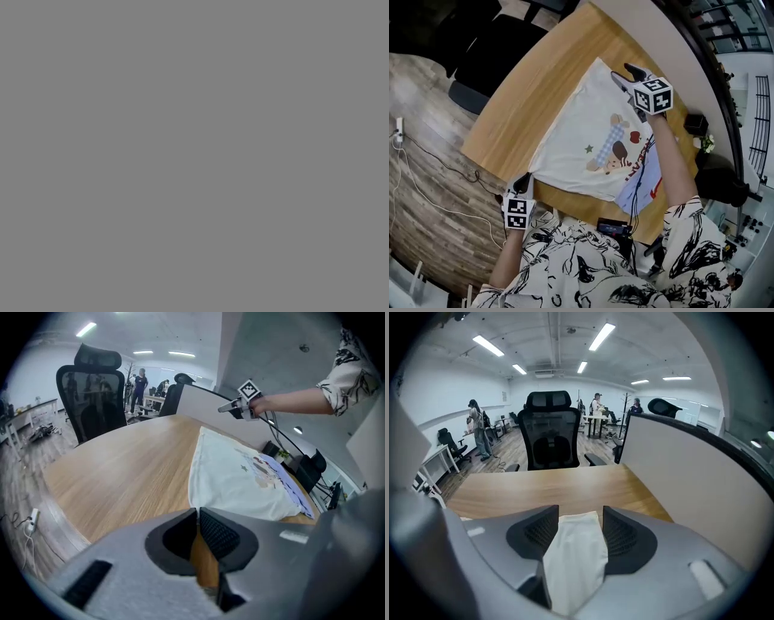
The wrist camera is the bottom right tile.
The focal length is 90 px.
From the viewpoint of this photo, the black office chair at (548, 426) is 714 millimetres away.
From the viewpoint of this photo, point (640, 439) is 320 millimetres away.
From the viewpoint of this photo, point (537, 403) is 629 millimetres away.
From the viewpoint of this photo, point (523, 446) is 2476 millimetres away.
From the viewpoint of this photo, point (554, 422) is 720 millimetres away.
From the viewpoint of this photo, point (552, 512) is 81 millimetres away.
